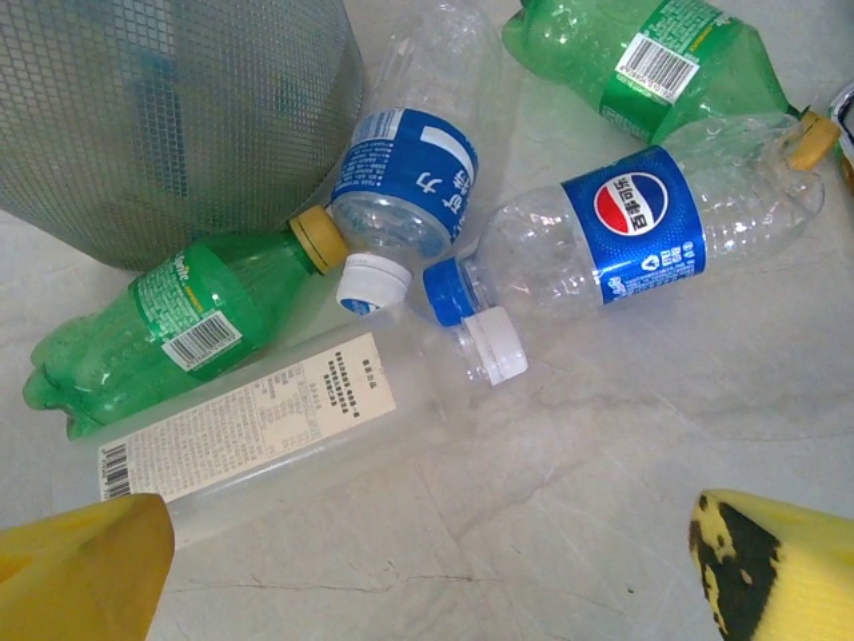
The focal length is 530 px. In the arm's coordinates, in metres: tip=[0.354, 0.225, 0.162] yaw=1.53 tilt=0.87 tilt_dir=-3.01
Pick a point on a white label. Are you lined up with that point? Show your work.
White label: pixel (336, 390)
Spot straight below the gripper: (496, 533)
Gap right in the picture: about -0.053 m
Gap up in the picture: about 0.050 m
Picture right, in the arm's axes = (cos(yaw), sin(yaw)) = (cos(1.53), sin(1.53)) = (0.041, 0.999)
Picture up, in the arm's axes = (-sin(yaw), cos(yaw)) = (-0.999, 0.041)
Move = gap right * picture right + gap up * picture up = -0.053 * (0.041, 0.999) + 0.050 * (-0.999, 0.041) = (-0.052, -0.051) m
Target = tip + move = (0.354, 0.225) + (-0.052, -0.051) = (0.302, 0.174) m
Length of the move = sqrt((-0.052)^2 + (-0.051)^2) = 0.073 m
Lined up (within 0.02 m)? 0.073 >= 0.02, so no
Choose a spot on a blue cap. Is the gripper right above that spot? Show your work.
Blue cap: pixel (446, 283)
Spot straight below the gripper: (496, 533)
Gap right in the picture: about -0.013 m
Gap up in the picture: about 0.102 m
Picture right, in the arm's axes = (cos(yaw), sin(yaw)) = (cos(1.53), sin(1.53)) = (0.041, 0.999)
Picture up, in the arm's axes = (-sin(yaw), cos(yaw)) = (-0.999, 0.041)
Move = gap right * picture right + gap up * picture up = -0.013 * (0.041, 0.999) + 0.102 * (-0.999, 0.041) = (-0.102, -0.009) m
Target = tip + move = (0.354, 0.225) + (-0.102, -0.009) = (0.252, 0.216) m
Length of the move = sqrt((-0.102)^2 + (-0.009)^2) = 0.102 m
Lined up (within 0.02 m)? 0.102 >= 0.02, so no
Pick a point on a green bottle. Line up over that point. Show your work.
Green bottle: pixel (191, 319)
Spot straight below the gripper: (496, 533)
Gap right in the picture: about -0.123 m
Gap up in the picture: about 0.086 m
Picture right, in the arm's axes = (cos(yaw), sin(yaw)) = (cos(1.53), sin(1.53)) = (0.041, 0.999)
Picture up, in the arm's axes = (-sin(yaw), cos(yaw)) = (-0.999, 0.041)
Move = gap right * picture right + gap up * picture up = -0.123 * (0.041, 0.999) + 0.086 * (-0.999, 0.041) = (-0.091, -0.119) m
Target = tip + move = (0.354, 0.225) + (-0.091, -0.119) = (0.263, 0.106) m
Length of the move = sqrt((-0.091)^2 + (-0.119)^2) = 0.150 m
Already lined up (within 0.02 m)? 0.150 >= 0.02, so no
